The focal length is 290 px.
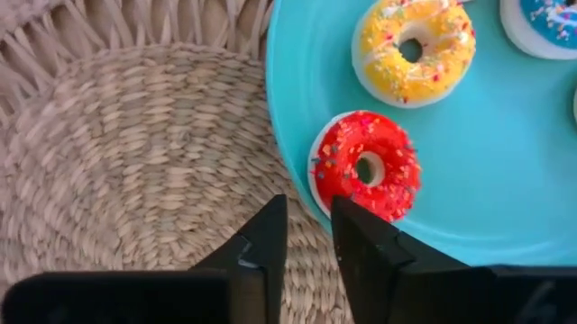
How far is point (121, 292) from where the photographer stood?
33mm

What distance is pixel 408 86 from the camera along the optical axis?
4.62 inches

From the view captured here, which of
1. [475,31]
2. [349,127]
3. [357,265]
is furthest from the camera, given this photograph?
[475,31]

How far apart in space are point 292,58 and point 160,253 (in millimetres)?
123

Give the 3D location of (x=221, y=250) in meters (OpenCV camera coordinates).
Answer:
(-0.014, 0.020, 0.064)

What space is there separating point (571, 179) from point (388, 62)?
0.105 metres

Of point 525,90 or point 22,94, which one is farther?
point 22,94

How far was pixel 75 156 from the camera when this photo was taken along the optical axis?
0.522ft

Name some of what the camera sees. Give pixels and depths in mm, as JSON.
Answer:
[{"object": "woven mat", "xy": [136, 162], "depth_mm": 156}, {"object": "red sprinkled donut", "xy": [365, 166], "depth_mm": 122}, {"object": "yellow donut", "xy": [416, 49], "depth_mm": 125}, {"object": "teal plate", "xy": [469, 216], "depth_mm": 138}]

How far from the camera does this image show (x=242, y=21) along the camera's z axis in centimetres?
14.7

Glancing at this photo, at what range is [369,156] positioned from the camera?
118mm

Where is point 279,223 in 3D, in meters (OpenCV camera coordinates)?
(-0.002, 0.018, 0.080)

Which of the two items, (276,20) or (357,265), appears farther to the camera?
(276,20)

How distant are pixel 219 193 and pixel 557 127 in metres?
0.165

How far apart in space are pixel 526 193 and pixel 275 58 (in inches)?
5.20

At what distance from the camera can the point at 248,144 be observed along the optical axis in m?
0.151

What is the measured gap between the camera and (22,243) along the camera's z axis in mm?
166

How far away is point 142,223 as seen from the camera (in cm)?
15.9
